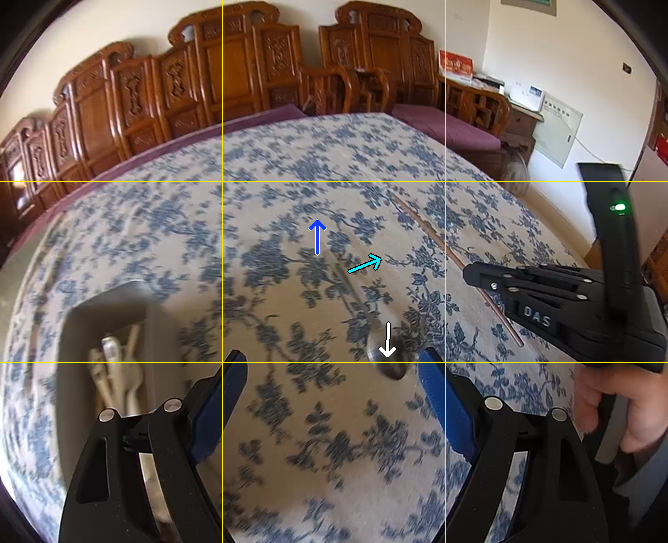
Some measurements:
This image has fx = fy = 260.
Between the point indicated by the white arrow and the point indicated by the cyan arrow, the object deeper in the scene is the point indicated by the cyan arrow.
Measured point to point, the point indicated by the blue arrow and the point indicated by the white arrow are 17.1cm apart.
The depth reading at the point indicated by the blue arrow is 28.9cm.
